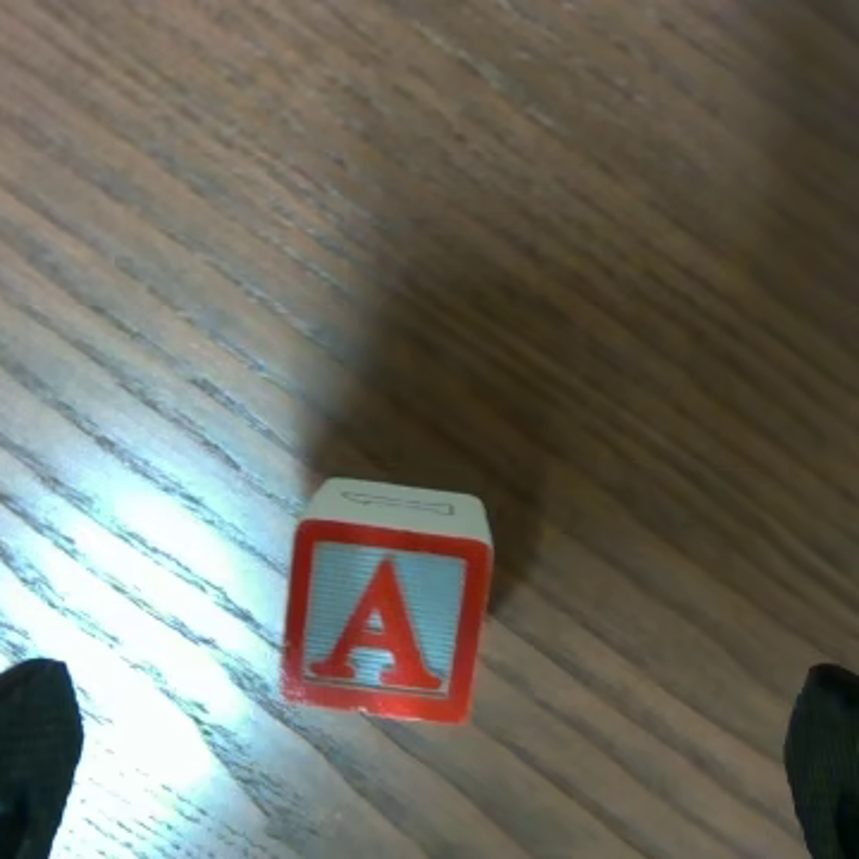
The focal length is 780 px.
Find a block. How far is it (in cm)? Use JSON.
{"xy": [390, 545], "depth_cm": 11.5}
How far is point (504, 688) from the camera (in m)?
0.150
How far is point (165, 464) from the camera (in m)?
0.145
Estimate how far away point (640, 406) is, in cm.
14.3
